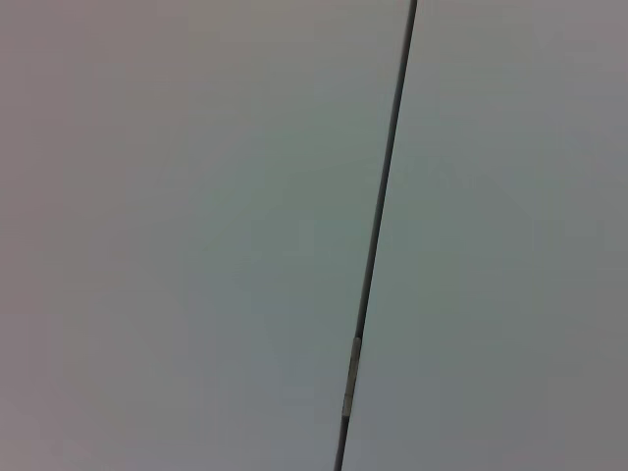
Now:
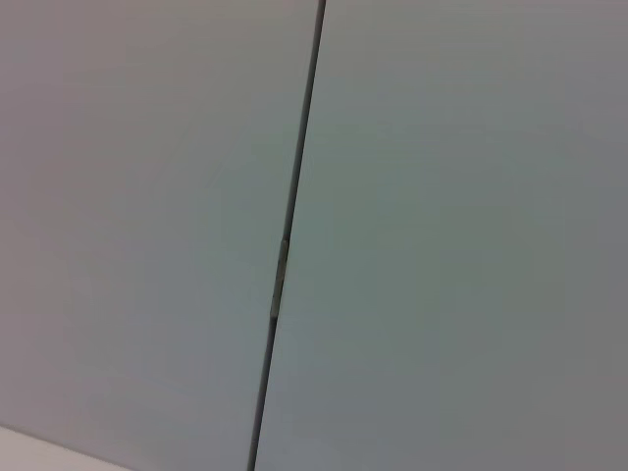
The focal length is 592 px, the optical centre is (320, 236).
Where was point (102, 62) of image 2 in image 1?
[182, 163]
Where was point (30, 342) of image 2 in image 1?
[99, 432]
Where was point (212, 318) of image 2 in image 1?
[281, 413]
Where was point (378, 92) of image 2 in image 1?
[450, 194]
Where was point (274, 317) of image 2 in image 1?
[346, 417]
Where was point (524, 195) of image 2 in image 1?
[604, 298]
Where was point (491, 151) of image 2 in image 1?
[568, 253]
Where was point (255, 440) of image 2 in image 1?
out of view
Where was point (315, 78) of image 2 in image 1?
[388, 180]
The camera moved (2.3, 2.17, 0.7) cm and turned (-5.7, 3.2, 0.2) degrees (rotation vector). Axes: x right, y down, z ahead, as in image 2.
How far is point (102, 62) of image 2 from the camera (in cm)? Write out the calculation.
Match in image 1: (182, 163)
Lens distortion: small
Without the rotation = (182, 163) rotated by (5.7, -3.2, -0.2) degrees = (143, 101)
Disparity in x = 143 − 102 = 41 px
Pixels from centre = 143 − 320 = -177 px
Depth = (focal length × move right − pixels from centre × move ahead) ÷ disparity = (592 × 2.3 − (-177) × 0.7) ÷ 41 = (1361.6 − (-123.9)) ÷ 41 = 1485.5 ÷ 41 = 36.2 cm
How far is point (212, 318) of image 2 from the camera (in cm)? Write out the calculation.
Match in image 1: (281, 413)
Lens distortion: small
Without the rotation = (281, 413) rotated by (5.7, -3.2, -0.2) degrees = (249, 351)
Disparity in x = 249 − 212 = 37 px
Pixels from centre = 249 − 320 = -71 px
Depth = (focal length × move right − pixels from centre × move ahead) ÷ disparity = (592 × 2.3 − (-71) × 0.7) ÷ 37 = (1361.6 − (-49.7)) ÷ 37 = 1411.3 ÷ 37 = 38.1 cm
